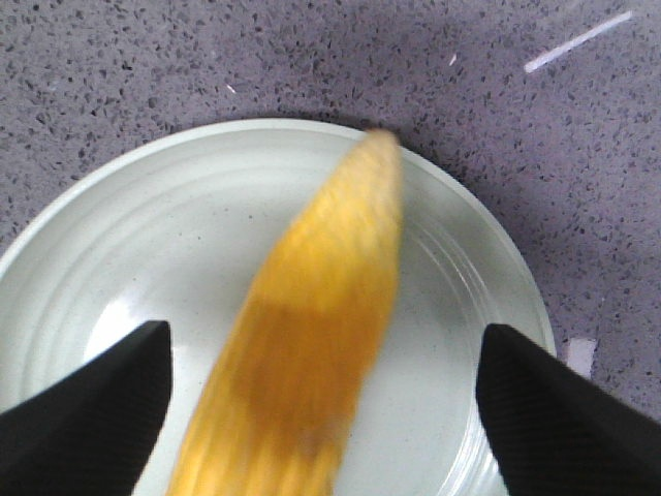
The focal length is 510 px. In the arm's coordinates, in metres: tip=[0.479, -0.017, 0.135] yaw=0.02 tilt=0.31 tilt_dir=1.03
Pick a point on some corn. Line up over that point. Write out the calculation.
Corn: pixel (270, 426)
Spot straight below the gripper: (319, 330)
Gap right in the picture ≈ -0.014 m
Gap up in the picture ≈ -0.026 m
Picture right, in the arm's axes = (cos(yaw), sin(yaw)) = (cos(0.02), sin(0.02)) = (1.000, 0.020)
Picture up, in the arm's axes = (-sin(yaw), cos(yaw)) = (-0.020, 1.000)
Move = gap right × picture right + gap up × picture up = -0.014 × (1.000, 0.020) + (-0.026) × (-0.020, 1.000) = (-0.013, -0.026) m
New position = tip + move = (0.479, -0.017) + (-0.013, -0.026) = (0.466, -0.043) m
Distance to move = √((-0.013)² + (-0.026)²) = 0.029 m
Lined up before the move (within 0.02 m)? 0.029 ≥ 0.02, so no
